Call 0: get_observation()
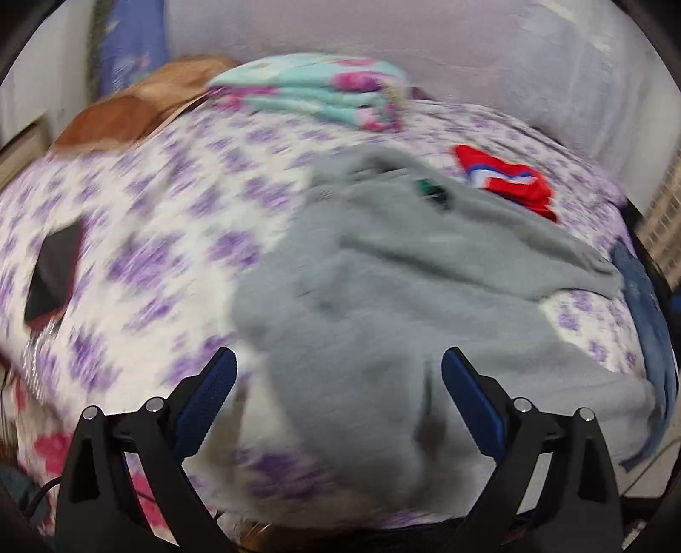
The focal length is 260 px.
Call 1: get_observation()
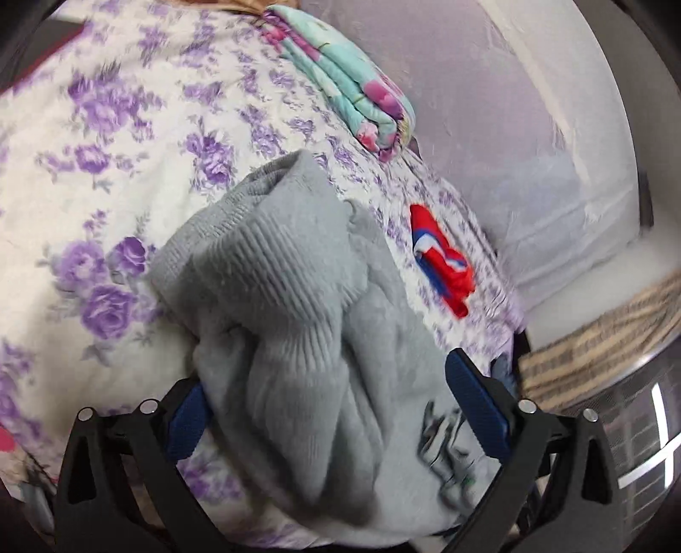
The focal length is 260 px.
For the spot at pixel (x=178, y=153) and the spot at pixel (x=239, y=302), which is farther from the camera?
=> the spot at pixel (x=178, y=153)
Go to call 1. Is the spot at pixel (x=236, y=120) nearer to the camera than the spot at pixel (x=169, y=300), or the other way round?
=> Looks like the spot at pixel (x=169, y=300).
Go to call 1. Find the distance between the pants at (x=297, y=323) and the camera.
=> About 7.4 cm.
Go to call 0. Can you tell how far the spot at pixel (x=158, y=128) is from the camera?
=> Approximately 33.6 cm.
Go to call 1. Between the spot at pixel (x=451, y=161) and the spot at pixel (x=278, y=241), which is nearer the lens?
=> Pretty sure it's the spot at pixel (x=278, y=241).
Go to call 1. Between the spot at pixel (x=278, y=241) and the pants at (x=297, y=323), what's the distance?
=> They're about 2.4 cm apart.
